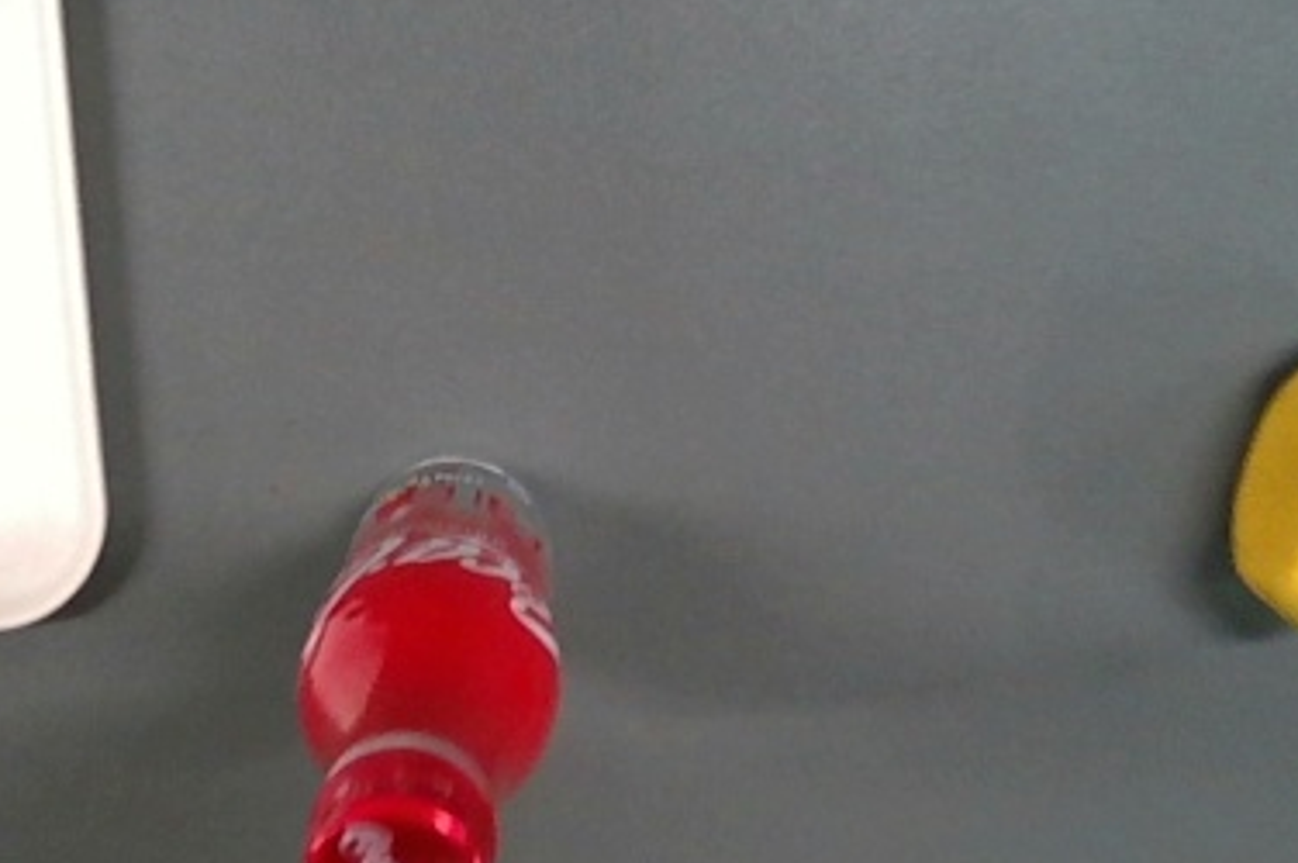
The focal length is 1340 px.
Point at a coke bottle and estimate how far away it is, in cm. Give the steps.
Position in the image: (429, 657)
Edges: (302, 709), (554, 709)
Apparent size = 554 - 302 = 252 px
True size ~ 4.7 cm
Depth = focal length * true size / apparent size = 1340 * 4.7 / 252 = 25.0 cm
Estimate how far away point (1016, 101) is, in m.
0.341
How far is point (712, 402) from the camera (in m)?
0.358
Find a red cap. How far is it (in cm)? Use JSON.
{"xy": [405, 830], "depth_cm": 19.0}
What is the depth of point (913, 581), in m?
0.368
